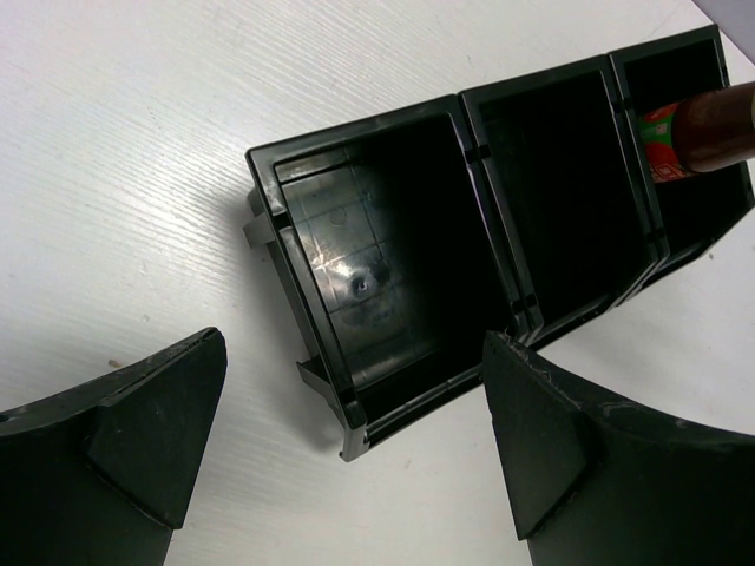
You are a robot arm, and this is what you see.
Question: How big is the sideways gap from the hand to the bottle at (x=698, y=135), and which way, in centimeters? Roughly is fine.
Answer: 22 centimeters to the right

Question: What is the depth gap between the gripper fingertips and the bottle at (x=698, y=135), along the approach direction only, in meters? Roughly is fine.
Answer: 0.18 meters

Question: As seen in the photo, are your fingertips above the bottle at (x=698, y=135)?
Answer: no

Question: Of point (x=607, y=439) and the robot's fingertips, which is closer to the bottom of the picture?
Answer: point (x=607, y=439)

